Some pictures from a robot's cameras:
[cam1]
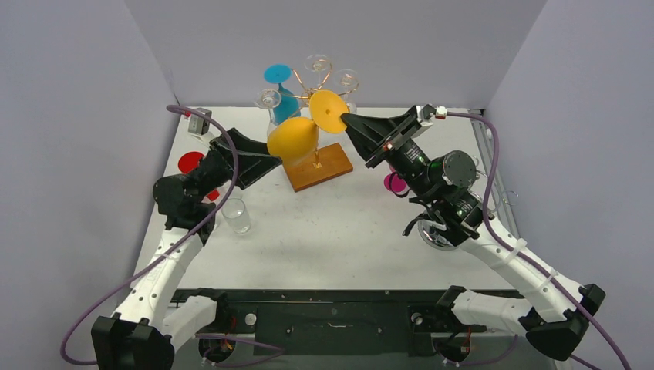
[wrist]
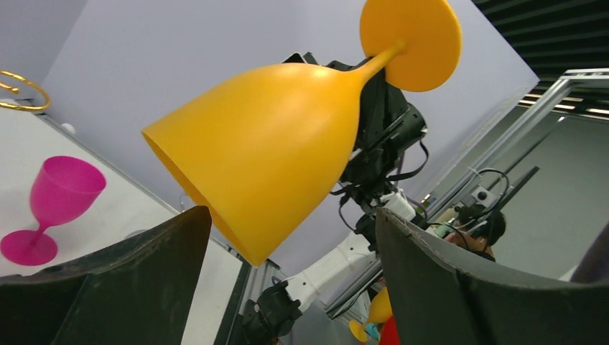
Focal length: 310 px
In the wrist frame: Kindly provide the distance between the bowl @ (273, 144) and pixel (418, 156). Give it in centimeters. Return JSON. {"answer_cm": 86.5}
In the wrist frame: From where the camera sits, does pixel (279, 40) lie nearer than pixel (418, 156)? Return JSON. {"answer": true}
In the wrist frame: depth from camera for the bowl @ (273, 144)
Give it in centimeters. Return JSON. {"answer_cm": 12.5}
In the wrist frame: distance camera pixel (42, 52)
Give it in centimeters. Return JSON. {"answer_cm": 74.4}
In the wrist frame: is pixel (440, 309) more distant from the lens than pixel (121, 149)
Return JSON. {"answer": false}
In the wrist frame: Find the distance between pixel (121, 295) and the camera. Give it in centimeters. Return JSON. {"answer_cm": 7.7}
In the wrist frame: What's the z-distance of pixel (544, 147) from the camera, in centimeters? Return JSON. {"answer_cm": 328.8}
